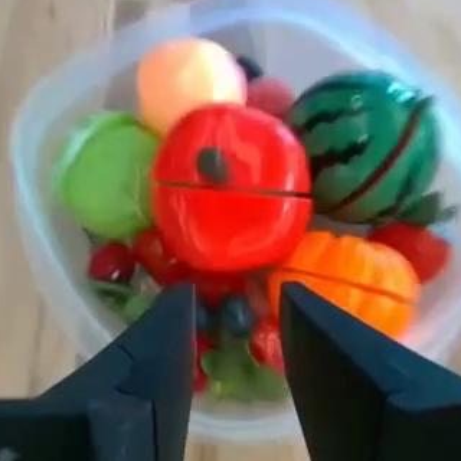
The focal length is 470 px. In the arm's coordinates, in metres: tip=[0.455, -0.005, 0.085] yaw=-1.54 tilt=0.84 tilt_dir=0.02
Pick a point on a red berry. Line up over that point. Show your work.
Red berry: at (425, 249)
Where the gripper would land: (228, 351)
Offset right in the image ≈ 0.066 m
Offset up in the image ≈ 0.030 m
Image right, in the arm's axes = (cos(yaw), sin(yaw)) = (cos(-1.54), sin(-1.54)) = (0.031, -1.000)
Image up, in the arm's axes = (-sin(yaw), cos(yaw)) = (1.000, 0.031)
Move = offset right · image right + offset up · image up = 0.066 · (0.031, -1.000) + 0.030 · (1.000, 0.031) = (0.032, -0.065) m
Goal = tip + move = (0.455, -0.005) + (0.032, -0.065) = (0.487, -0.070) m
Length of the move = √(0.032² + (-0.065)²) = 0.072 m
Lined up to begin with (within 0.02 m)? 0.072 ≥ 0.02, so no
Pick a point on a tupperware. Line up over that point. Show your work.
Tupperware: at (278, 23)
Where the gripper would land: (228, 351)
Offset right in the image ≈ 0.026 m
Offset up in the image ≈ 0.146 m
Image right, in the arm's axes = (cos(yaw), sin(yaw)) = (cos(-1.54), sin(-1.54)) = (0.031, -1.000)
Image up, in the arm's axes = (-sin(yaw), cos(yaw)) = (1.000, 0.031)
Move = offset right · image right + offset up · image up = 0.026 · (0.031, -1.000) + 0.146 · (1.000, 0.031) = (0.147, -0.021) m
Goal = tip + move = (0.455, -0.005) + (0.147, -0.021) = (0.602, -0.026) m
Length of the move = √(0.147² + (-0.021)²) = 0.148 m
Lined up to begin with (within 0.02 m)? 0.148 ≥ 0.02, so no
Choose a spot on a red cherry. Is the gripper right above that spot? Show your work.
Red cherry: at (265, 336)
Where the gripper would land: (228, 351)
Offset right in the image ≈ 0.012 m
Offset up in the image ≈ 0.005 m
Image right, in the arm's axes = (cos(yaw), sin(yaw)) = (cos(-1.54), sin(-1.54)) = (0.031, -1.000)
Image up, in the arm's axes = (-sin(yaw), cos(yaw)) = (1.000, 0.031)
Move = offset right · image right + offset up · image up = 0.012 · (0.031, -1.000) + 0.005 · (1.000, 0.031) = (0.005, -0.012) m
Goal = tip + move = (0.455, -0.005) + (0.005, -0.012) = (0.460, -0.017) m
Length of the move = √(0.005² + (-0.012)²) = 0.013 m
Lined up (within 0.02 m)? 0.013 < 0.02, so yes
